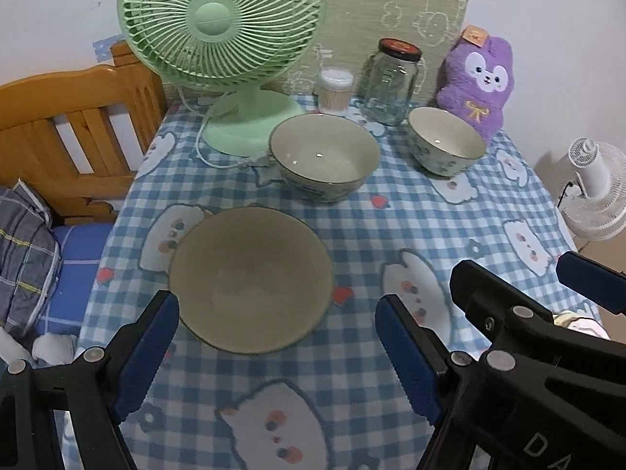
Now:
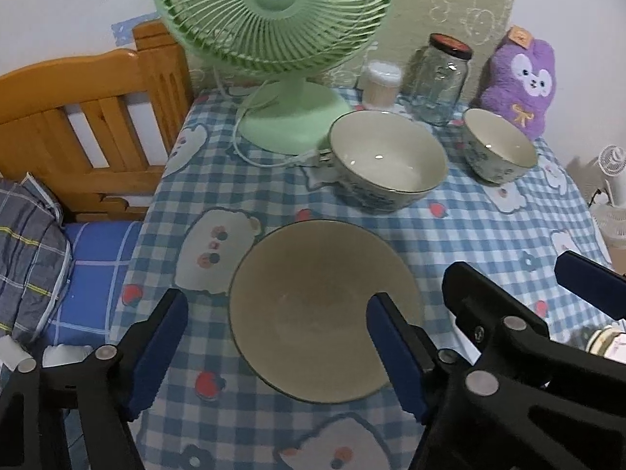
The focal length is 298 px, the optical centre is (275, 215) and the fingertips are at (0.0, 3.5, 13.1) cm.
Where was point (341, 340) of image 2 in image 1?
[270, 307]
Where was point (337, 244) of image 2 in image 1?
[266, 229]
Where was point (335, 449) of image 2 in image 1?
[269, 412]
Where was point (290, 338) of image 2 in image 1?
[226, 308]
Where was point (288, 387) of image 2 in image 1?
[225, 343]
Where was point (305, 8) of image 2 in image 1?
[239, 32]
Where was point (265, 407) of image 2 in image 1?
[208, 370]
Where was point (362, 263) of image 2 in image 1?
[287, 244]
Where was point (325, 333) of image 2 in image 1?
[257, 304]
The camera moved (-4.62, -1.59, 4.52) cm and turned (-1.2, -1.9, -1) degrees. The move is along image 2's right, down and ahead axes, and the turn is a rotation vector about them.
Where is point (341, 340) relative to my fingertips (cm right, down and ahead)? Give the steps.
Match in image 1: (270, 307)
Lens distortion: too large to triangulate
Estimated depth ≈ 20.2 cm
Right of the camera ≈ 4.9 cm
Down from the camera ≈ 9.2 cm
From the fingertips = (right, down, depth) - fingertips = (4.9, 9.2, 20.2) - (0.0, 3.5, 13.1) = (4.9, 5.7, 7.1) cm
Is that point where the fingertips would close? no
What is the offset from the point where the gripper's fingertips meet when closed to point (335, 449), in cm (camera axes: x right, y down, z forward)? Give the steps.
Match in image 1: (269, 412)
Lens distortion: too large to triangulate
Estimated depth ≈ 17.1 cm
Right of the camera ≈ 4.6 cm
Down from the camera ≈ 17.8 cm
From the fingertips = (right, down, depth) - fingertips = (4.6, 17.8, 17.1) - (0.0, 3.5, 13.1) = (4.6, 14.3, 4.0) cm
Is that point where the fingertips would close? no
